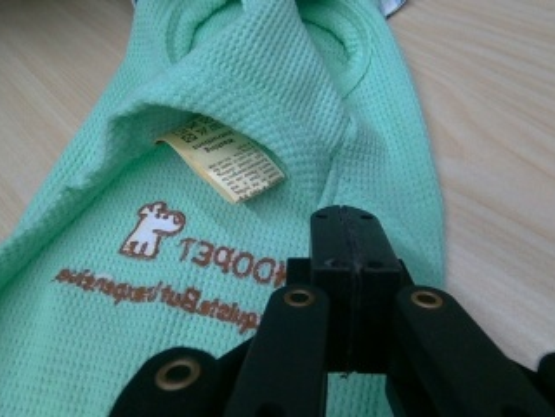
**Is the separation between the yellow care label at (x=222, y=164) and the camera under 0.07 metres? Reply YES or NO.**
NO

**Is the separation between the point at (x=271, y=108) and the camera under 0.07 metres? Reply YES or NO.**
NO

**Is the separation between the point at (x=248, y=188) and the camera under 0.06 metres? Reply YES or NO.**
NO

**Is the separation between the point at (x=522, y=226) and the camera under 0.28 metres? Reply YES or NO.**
YES

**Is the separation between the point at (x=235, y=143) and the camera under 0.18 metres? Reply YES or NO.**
YES

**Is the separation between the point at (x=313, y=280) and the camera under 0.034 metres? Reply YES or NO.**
NO

